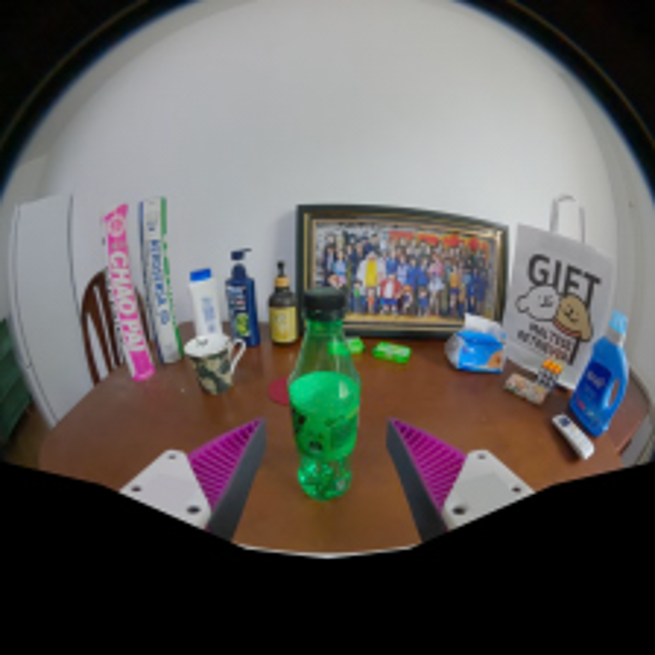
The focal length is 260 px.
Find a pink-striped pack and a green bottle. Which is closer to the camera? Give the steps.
Pink-striped pack: at (138, 340), depth ≈ 44.3 cm
Green bottle: at (323, 384), depth ≈ 19.5 cm
Comparison: 19.5 < 44.3
Answer: green bottle
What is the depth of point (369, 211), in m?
0.601
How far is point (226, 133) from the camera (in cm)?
57.2
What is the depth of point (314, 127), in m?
0.566
